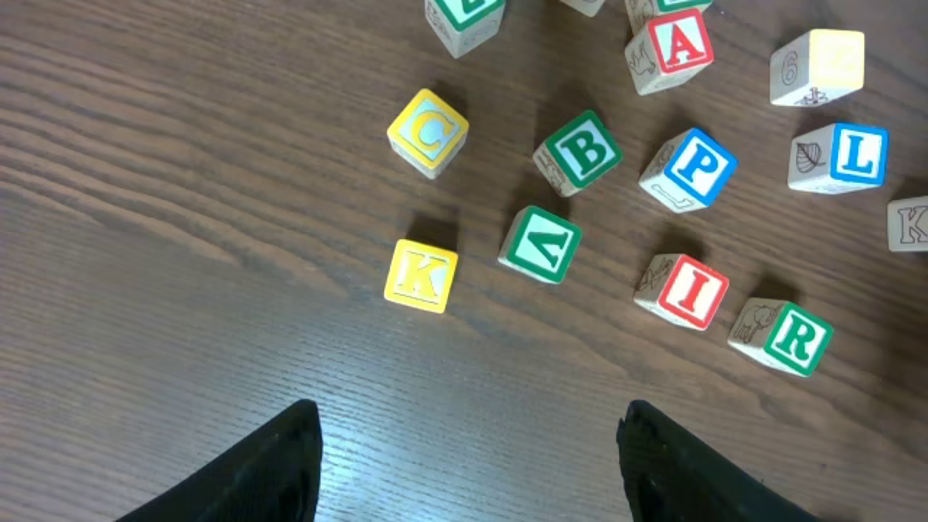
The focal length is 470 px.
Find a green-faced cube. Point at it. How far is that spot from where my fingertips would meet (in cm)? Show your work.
Where the fingertips would meet: pixel (462, 428), depth ≈ 9.5 cm
Green-faced cube: pixel (543, 238), depth ≈ 23.0 cm
Ahead = object depth − fingertip depth = 23.0 − 9.5 = 13.5 cm
Right of the fingertips ≈ 3.8 cm
Down from the fingertips ≈ -4.5 cm
Distance = √(ahead² + right² + down²) = √(13.5² + 3.8² + (-4.5)²) = 14.7 cm
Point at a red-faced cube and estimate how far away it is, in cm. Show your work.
Position in the image: (682, 289)
Opposite edges: (666, 319), (697, 262)
Apparent span = √((697 − 666)² + (319 − 262)²) = 65 px
Physical span ≈ 3.3 cm
Depth = focal length × physical span / apparent span = 470 × 3.3 / 65 = 23.9 cm
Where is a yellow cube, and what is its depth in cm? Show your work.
Position in the image: (424, 266)
Opposite edges: (390, 268), (451, 284)
Apparent span = √((451 − 390)² + (284 − 268)²) = 63 px
Physical span ≈ 3.0 cm
Depth = focal length × physical span / apparent span = 470 × 3.0 / 63 = 22.4 cm
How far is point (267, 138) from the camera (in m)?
0.252
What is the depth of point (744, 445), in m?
0.267
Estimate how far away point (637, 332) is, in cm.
26.4
